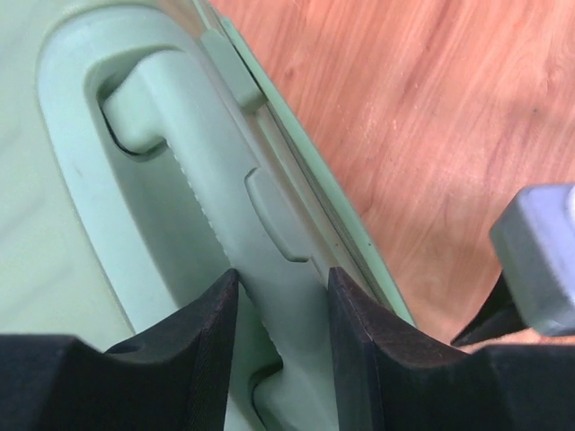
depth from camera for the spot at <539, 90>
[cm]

32.0 centimetres

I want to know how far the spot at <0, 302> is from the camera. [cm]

16.5 centimetres

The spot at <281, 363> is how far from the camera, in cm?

14.0 centimetres

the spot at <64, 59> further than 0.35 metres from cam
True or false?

False

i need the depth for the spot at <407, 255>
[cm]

35.5 centimetres

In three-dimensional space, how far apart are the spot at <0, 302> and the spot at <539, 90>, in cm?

39.5 centimetres

